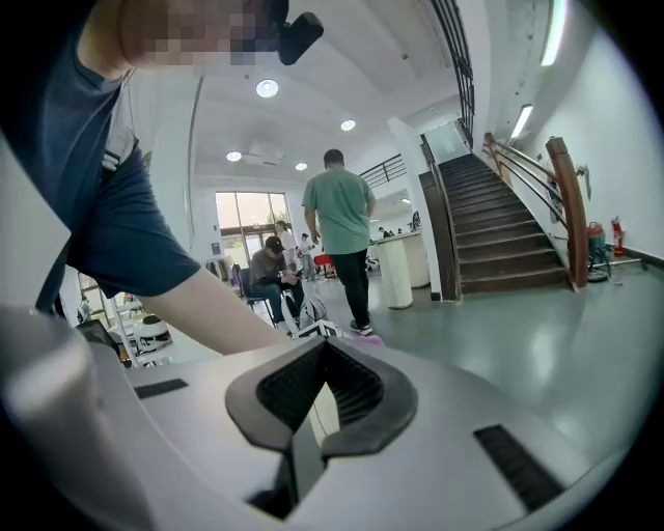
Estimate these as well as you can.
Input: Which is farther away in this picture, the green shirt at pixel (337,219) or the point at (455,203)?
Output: point at (455,203)
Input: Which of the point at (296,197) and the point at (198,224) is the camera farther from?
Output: point at (296,197)
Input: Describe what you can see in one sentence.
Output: A fisheye view over a gripper shows a bright indoor space with a person in dark blue clothing close by on the left, someone in a green shirt walking away, a seated person in a cap, and a dark staircase with wooden railings on the right.
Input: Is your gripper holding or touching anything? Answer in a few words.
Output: No, it looks empty.
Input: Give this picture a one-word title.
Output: Lobby
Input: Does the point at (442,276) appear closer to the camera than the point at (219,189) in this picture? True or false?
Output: true
